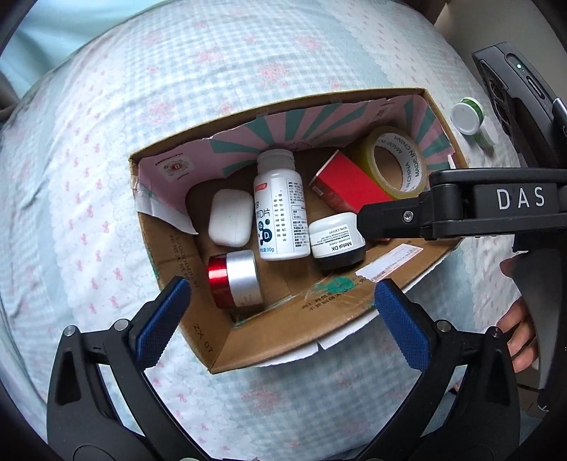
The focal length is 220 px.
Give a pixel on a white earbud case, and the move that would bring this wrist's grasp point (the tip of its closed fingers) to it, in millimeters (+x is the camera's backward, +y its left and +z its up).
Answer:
(230, 217), offset (-73, 50, 35)

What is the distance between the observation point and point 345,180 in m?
0.207

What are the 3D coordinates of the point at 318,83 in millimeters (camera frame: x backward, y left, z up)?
(-261, -48, 186)

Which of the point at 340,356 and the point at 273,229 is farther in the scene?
the point at 340,356

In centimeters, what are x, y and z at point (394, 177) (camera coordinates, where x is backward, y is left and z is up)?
(-25.6, -14.5, 5.3)

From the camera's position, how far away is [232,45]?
254mm

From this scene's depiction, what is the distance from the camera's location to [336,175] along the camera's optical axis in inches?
8.15

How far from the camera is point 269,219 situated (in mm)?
188

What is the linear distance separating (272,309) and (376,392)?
0.678 feet

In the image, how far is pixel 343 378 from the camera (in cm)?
20.8

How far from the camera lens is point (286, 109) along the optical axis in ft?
0.513

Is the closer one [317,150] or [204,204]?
[204,204]

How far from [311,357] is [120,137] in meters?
0.362

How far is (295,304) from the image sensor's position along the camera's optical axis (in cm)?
18.5

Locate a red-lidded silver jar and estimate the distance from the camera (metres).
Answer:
[234,278], 0.167 metres

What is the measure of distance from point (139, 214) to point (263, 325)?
0.131 metres

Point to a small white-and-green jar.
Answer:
(470, 115)

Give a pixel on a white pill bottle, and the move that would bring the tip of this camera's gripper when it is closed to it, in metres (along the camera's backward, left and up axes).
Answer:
(280, 209), offset (-0.056, 0.002, 0.041)

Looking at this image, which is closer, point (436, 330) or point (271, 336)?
point (436, 330)

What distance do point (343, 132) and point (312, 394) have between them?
0.308 meters

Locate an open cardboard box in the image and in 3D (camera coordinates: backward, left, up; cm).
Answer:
(284, 333), at (-14.2, 0.0, -8.4)

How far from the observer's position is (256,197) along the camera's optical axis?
200mm

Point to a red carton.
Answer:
(349, 188)
